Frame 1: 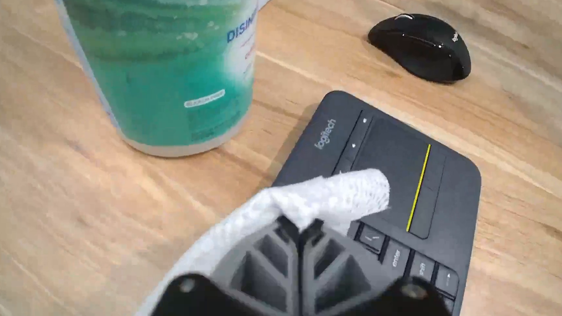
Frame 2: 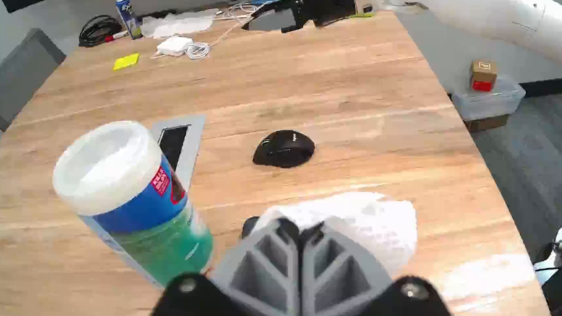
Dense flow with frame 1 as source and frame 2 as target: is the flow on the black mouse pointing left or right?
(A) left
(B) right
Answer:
(A) left
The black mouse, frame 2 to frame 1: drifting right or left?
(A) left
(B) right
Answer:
(B) right
